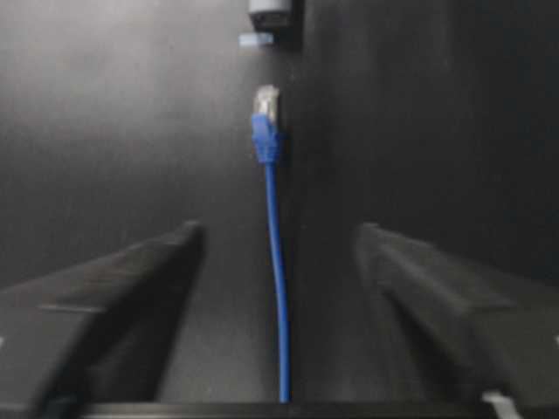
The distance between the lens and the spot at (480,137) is 27.6 cm.
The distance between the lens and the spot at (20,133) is 28.9 cm.
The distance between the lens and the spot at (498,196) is 27.1 cm.
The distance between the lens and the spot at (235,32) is 29.2 cm.
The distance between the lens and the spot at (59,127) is 28.8 cm.
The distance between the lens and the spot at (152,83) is 29.0 cm.
